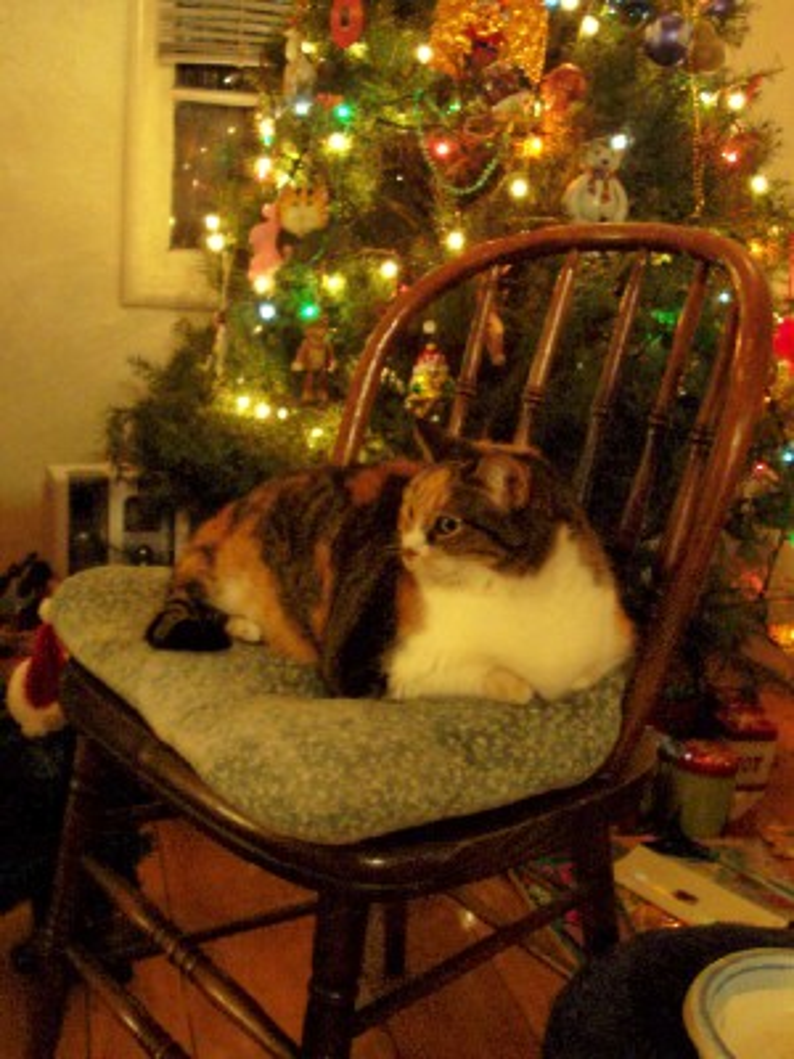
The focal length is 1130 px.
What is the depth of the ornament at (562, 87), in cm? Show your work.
Edge pixels: (562, 63), (562, 112)
Actual size ≈ 7.4 cm
Apparent size = 112 − 63 = 49 px
Depth = focal length × actual size / apparent size = 1130 × 7.4 / 49 = 170.7 cm
